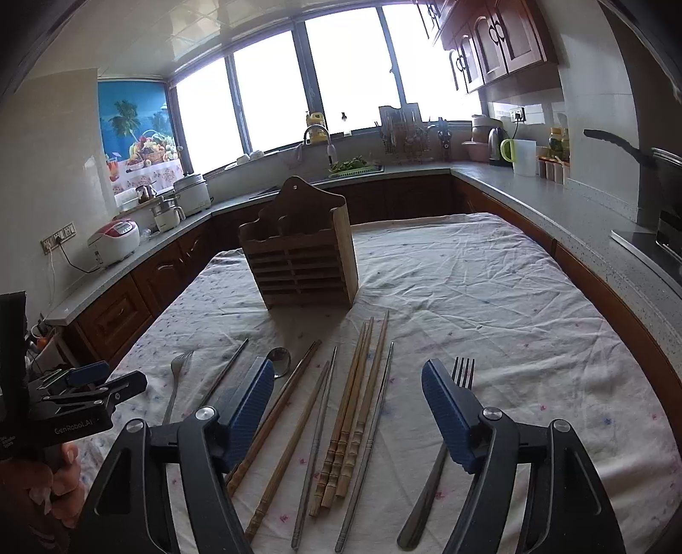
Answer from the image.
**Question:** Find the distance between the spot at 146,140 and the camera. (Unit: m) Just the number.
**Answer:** 1.42

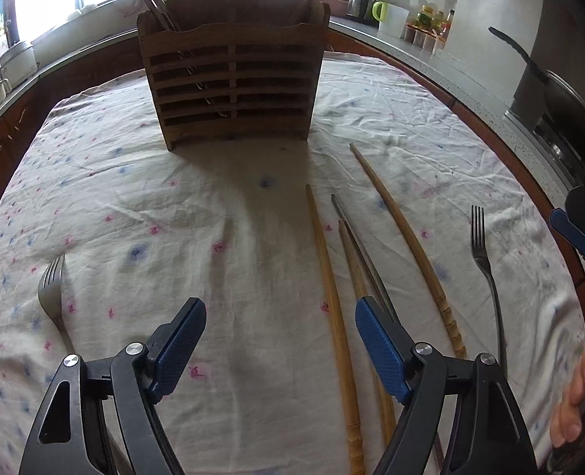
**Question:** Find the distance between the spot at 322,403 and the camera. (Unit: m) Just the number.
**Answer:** 0.11

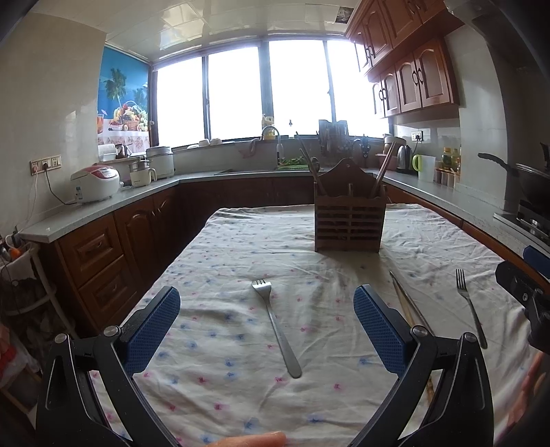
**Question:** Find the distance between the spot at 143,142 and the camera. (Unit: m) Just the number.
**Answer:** 1.92

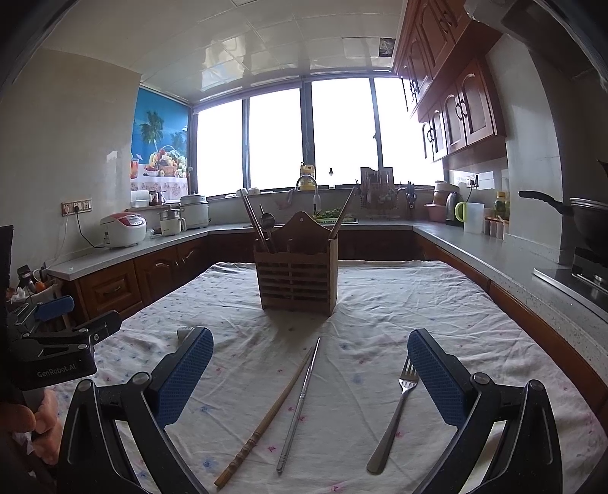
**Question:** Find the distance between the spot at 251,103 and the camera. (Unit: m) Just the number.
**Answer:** 2.05

